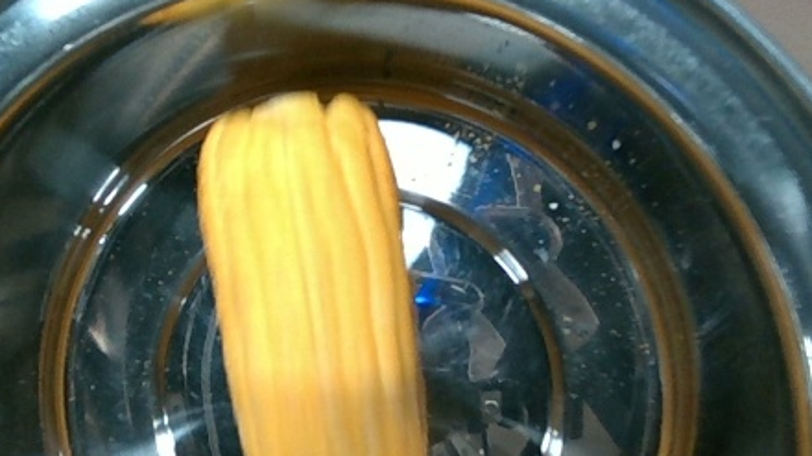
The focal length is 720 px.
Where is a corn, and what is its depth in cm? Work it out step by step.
Location: (296, 191)
Endpoints: (233, 402), (418, 370)
Size in pixels = sqrt((418 - 233)^2 + (402 - 370)^2) = 188 px
Real size: about 4.3 cm
Distance = focal length * real size / size in pixels = 720 * 4.3 / 188 = 16.5 cm
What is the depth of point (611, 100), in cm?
15.4
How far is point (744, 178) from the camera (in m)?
0.139
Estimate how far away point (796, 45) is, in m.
0.253
